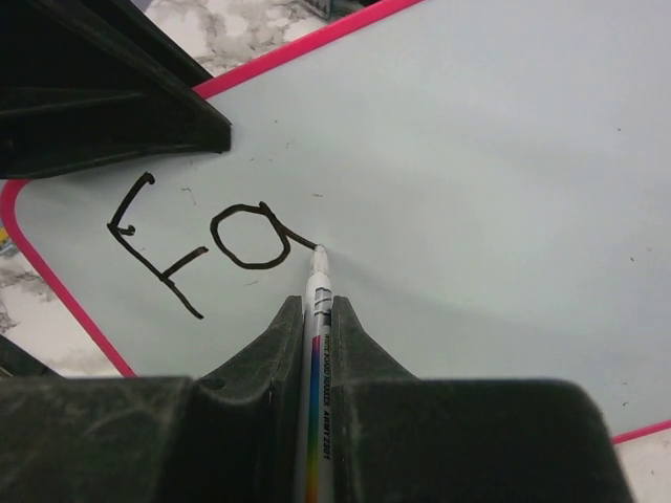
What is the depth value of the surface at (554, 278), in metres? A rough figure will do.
approximately 0.20 m

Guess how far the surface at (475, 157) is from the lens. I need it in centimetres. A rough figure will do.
approximately 17 cm

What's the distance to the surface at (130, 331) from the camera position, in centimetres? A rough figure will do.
approximately 20 cm

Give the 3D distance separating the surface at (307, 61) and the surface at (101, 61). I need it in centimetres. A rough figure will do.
approximately 7 cm

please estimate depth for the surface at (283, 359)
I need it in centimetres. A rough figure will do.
approximately 9 cm

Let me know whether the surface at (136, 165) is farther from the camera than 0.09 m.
yes

